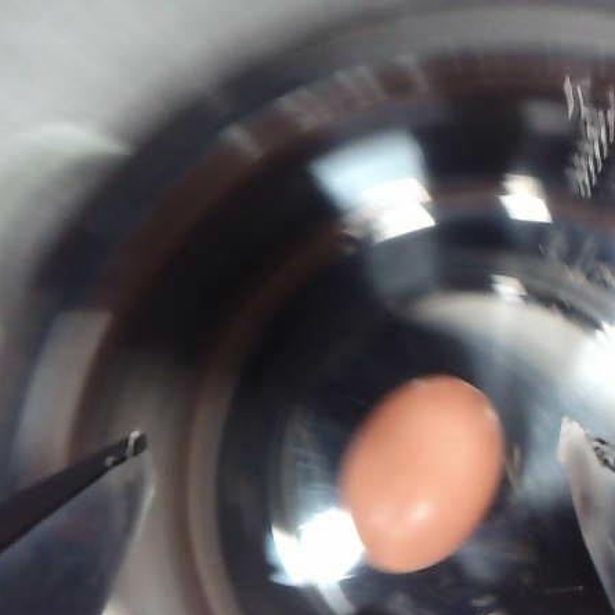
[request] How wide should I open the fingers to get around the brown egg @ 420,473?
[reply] 1.7 inches
